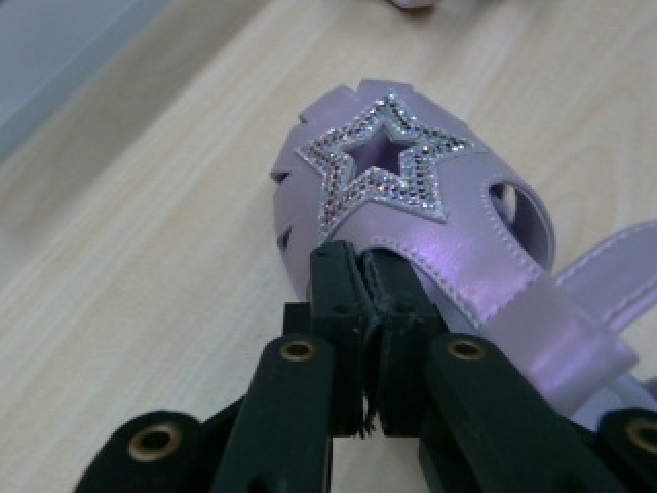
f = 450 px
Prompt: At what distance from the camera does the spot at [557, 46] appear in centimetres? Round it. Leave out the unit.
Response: 18

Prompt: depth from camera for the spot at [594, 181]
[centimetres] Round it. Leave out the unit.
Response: 15

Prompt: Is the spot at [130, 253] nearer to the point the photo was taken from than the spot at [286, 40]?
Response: Yes

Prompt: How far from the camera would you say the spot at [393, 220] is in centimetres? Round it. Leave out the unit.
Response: 10

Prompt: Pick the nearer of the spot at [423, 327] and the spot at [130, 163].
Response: spot at [423, 327]

